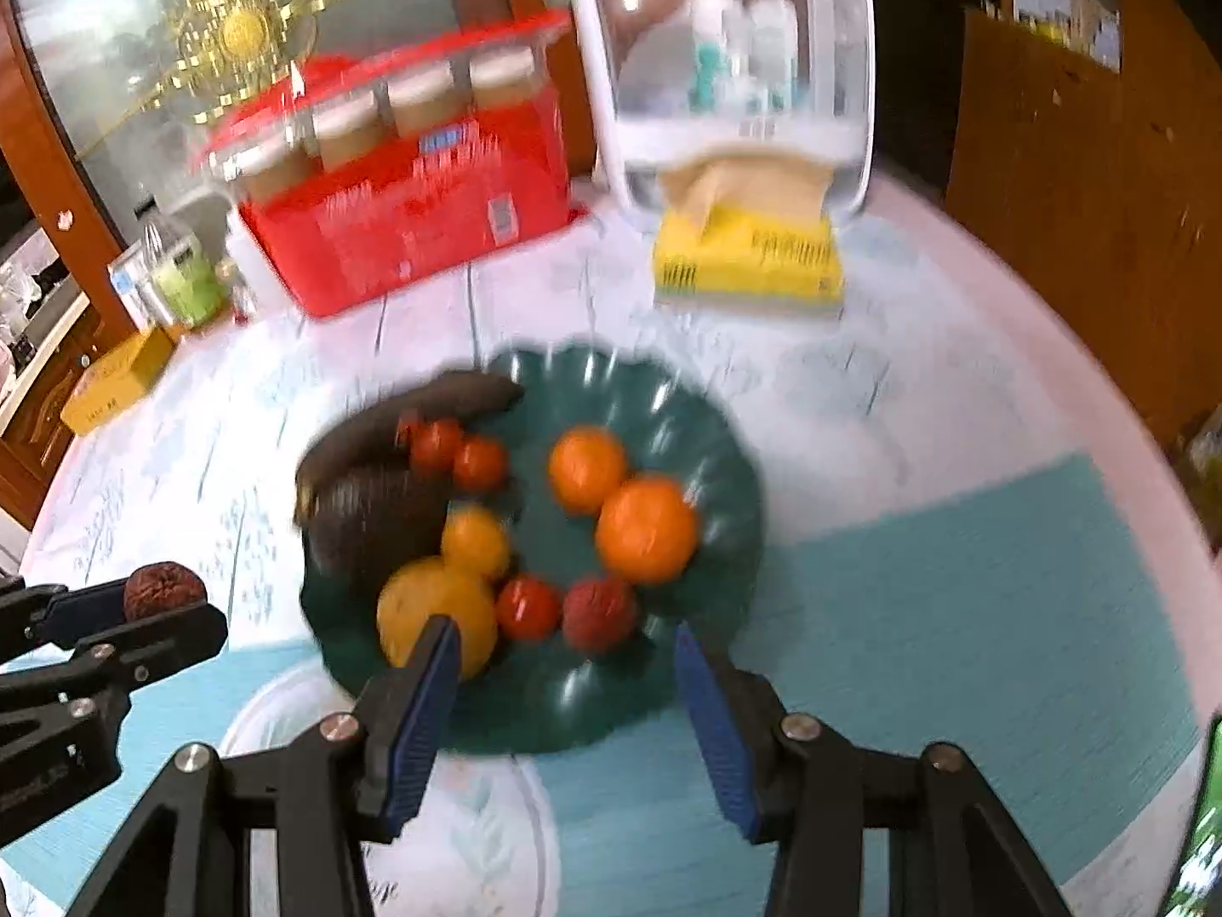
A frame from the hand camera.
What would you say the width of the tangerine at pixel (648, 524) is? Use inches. roughly 2 inches
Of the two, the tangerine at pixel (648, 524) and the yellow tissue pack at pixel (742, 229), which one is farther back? the yellow tissue pack
